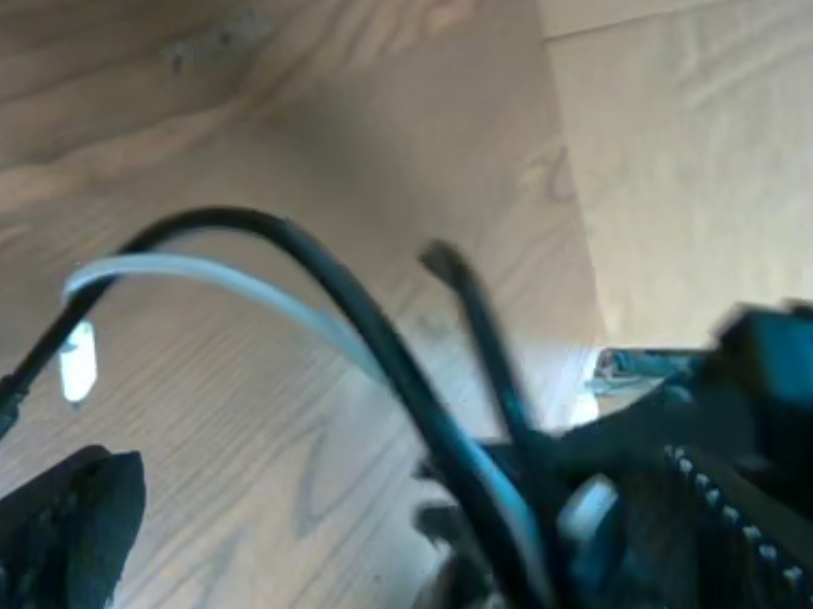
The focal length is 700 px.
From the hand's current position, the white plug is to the left.
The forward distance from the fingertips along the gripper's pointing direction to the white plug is 16.2 centimeters.
